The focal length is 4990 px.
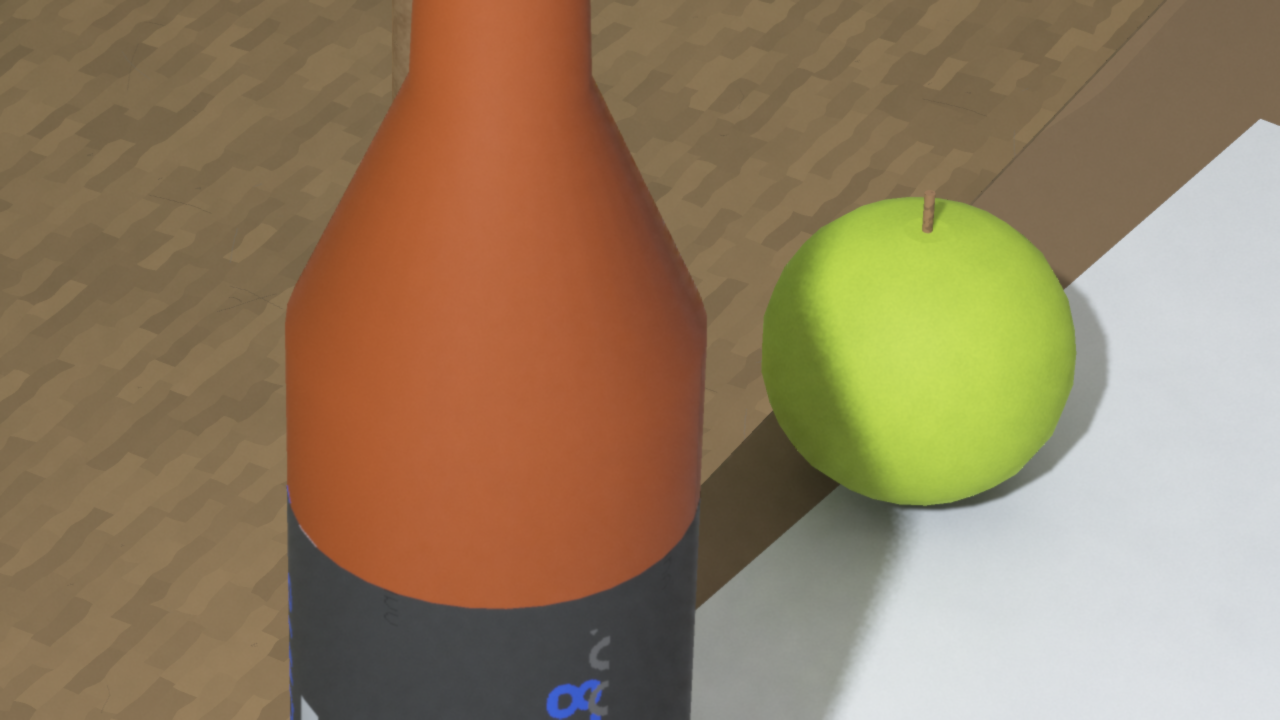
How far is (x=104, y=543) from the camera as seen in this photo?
2.24 m

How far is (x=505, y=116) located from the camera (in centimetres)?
85.3

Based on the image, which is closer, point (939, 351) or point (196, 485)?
point (939, 351)

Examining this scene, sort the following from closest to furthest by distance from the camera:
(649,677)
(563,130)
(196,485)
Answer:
(563,130), (649,677), (196,485)

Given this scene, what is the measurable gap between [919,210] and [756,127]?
138.9 cm

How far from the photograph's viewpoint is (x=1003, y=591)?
1140mm

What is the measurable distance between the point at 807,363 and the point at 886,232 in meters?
0.04

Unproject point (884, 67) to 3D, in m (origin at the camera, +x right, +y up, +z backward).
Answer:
(0.127, 0.151, -2.584)

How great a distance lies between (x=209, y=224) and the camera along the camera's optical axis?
8.030ft

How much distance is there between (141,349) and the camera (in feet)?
7.74

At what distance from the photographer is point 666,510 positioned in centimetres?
89.5

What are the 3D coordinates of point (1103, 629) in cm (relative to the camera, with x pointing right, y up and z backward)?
(10.5, -6.1, -113.0)

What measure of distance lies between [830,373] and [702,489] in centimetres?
5.8

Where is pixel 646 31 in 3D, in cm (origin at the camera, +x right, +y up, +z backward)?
(0.3, 17.2, -260.6)

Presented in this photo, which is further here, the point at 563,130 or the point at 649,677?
the point at 649,677

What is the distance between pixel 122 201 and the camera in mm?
2462

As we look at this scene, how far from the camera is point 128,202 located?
2.46 m

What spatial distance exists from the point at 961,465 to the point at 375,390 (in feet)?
0.95

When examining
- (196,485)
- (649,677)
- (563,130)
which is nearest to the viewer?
(563,130)

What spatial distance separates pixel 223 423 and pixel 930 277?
121.5cm

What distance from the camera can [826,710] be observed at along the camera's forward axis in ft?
3.62

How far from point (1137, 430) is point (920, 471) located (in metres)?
0.08
